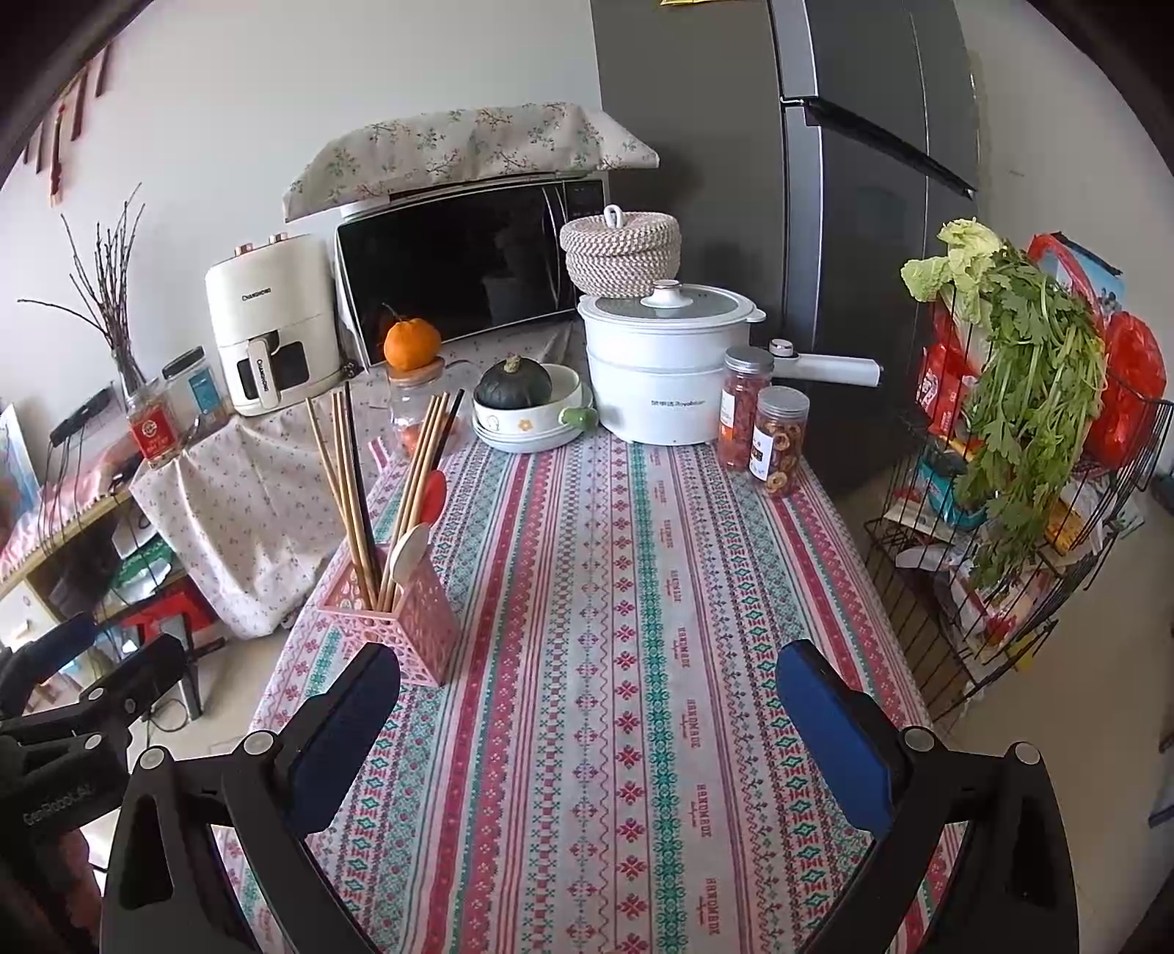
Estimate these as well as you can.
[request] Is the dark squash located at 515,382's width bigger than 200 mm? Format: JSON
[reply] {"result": false}
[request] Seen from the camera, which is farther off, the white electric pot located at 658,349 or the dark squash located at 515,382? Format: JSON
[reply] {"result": "dark squash"}
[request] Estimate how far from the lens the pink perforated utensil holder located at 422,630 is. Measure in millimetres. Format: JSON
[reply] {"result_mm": 321}
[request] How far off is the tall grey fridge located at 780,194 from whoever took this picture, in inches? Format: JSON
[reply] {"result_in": 20.3}
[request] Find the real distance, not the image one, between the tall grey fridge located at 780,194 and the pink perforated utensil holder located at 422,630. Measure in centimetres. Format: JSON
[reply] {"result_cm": 74.0}
